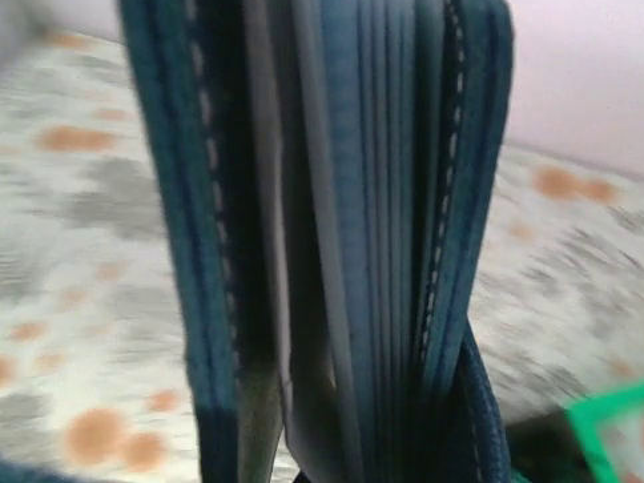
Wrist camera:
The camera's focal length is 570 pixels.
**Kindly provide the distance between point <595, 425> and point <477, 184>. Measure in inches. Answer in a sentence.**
In the real scene, point <595, 425> and point <477, 184> are separated by 11.9 inches, point to point.

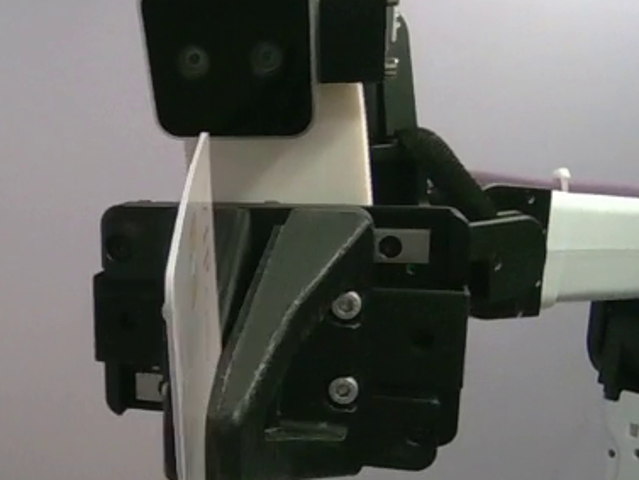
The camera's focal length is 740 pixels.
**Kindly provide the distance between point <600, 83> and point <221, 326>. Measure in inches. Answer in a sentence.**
In the real scene, point <600, 83> and point <221, 326> are separated by 28.5 inches, point to point.

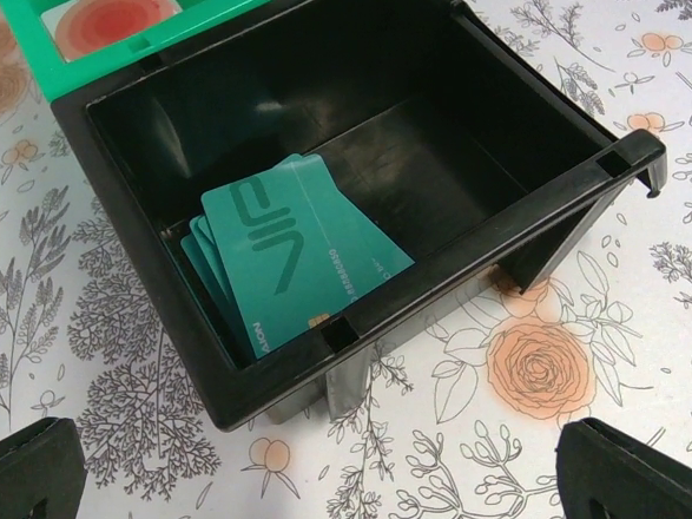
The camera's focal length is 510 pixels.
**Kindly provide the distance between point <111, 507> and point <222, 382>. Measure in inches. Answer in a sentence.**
In the real scene, point <111, 507> and point <222, 382> are separated by 4.0 inches, point to point.

